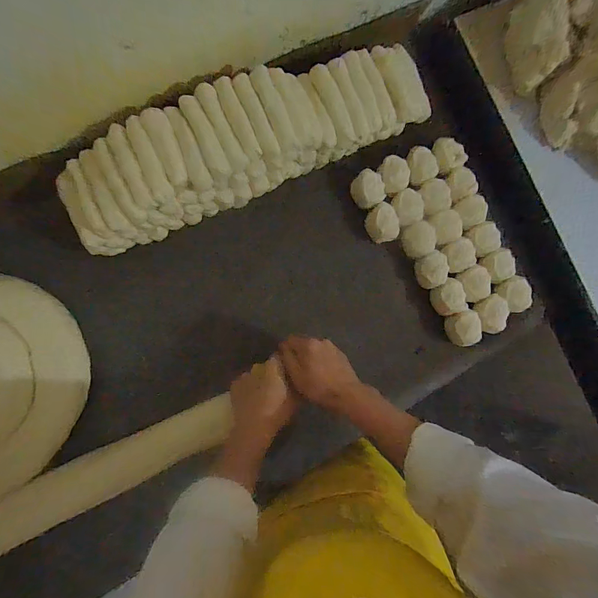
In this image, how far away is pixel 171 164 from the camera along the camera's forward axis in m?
0.482

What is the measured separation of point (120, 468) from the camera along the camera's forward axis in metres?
0.540

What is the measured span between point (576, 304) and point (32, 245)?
3.096ft

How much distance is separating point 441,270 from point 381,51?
1.178 feet

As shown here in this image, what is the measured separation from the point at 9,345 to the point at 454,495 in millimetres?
579

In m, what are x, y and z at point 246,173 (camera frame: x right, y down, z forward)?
(-0.076, -0.182, 0.525)

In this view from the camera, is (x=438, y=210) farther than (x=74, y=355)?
Yes

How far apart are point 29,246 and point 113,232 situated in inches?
7.35

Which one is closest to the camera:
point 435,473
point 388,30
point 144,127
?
point 435,473

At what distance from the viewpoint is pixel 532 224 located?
2.214 ft

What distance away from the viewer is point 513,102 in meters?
0.643

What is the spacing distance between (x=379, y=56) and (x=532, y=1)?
0.284 m

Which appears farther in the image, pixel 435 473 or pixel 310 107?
pixel 310 107

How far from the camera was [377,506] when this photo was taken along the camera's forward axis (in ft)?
1.737

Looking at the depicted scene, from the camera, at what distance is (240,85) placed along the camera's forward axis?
1.629 ft

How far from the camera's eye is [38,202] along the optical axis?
55.6 centimetres

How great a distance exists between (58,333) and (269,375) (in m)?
0.311

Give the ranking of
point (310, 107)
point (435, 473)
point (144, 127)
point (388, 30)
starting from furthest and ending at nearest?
point (388, 30) > point (310, 107) > point (144, 127) > point (435, 473)

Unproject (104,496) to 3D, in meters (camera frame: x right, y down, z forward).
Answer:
(-0.289, 0.293, 0.528)

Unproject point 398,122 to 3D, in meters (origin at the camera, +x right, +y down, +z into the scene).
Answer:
(0.159, -0.285, 0.598)

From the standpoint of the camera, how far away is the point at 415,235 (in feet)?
2.091

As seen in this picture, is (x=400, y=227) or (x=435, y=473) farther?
(x=400, y=227)

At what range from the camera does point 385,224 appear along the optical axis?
0.620 meters
